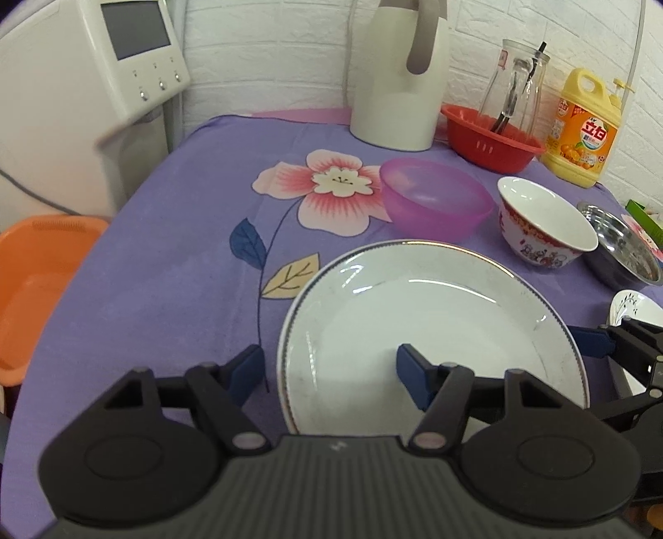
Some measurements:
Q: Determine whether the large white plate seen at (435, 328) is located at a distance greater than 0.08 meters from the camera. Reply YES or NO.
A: YES
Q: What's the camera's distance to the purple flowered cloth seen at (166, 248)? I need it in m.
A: 0.209
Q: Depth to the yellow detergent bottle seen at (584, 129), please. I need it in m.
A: 0.394
